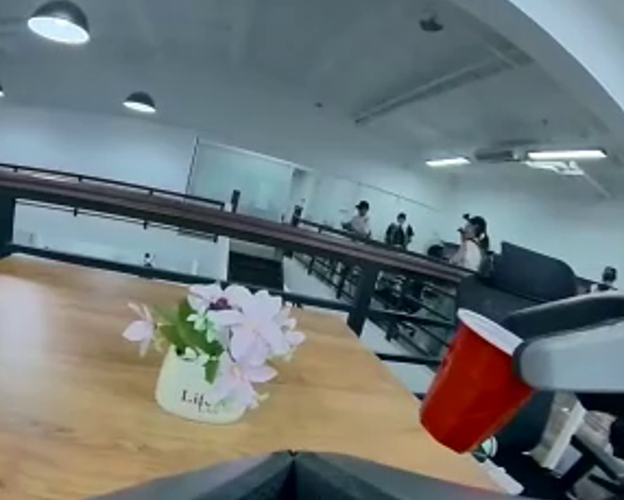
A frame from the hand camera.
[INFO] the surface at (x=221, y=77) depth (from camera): 509.9 cm
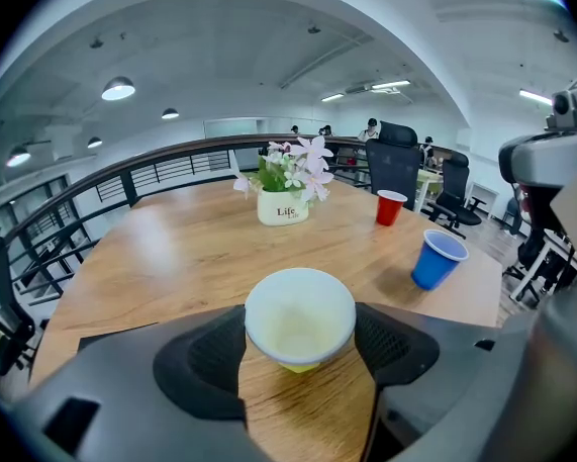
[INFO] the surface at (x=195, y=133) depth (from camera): 436.9 cm
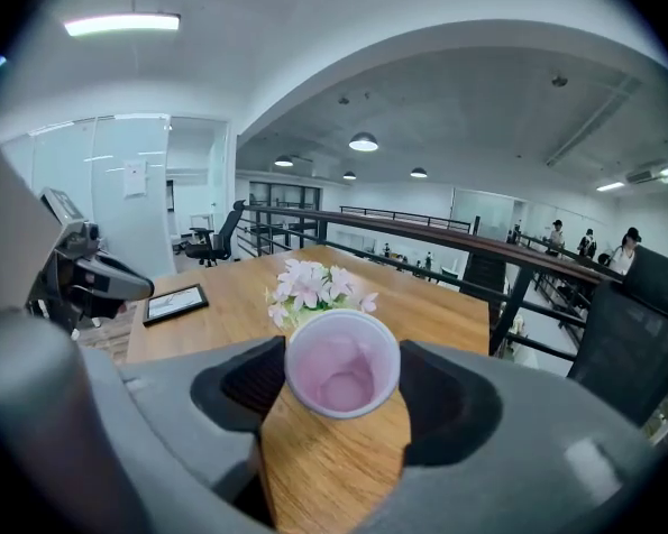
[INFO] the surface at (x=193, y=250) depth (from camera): 184.2 cm
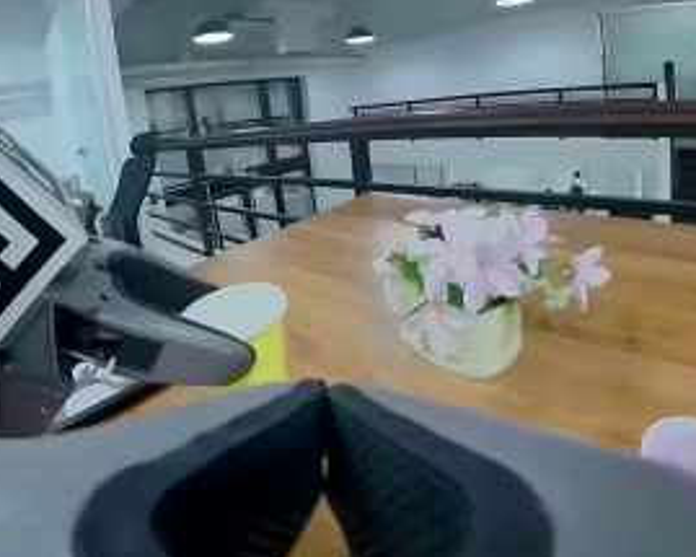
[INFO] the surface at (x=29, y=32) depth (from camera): 235.3 cm
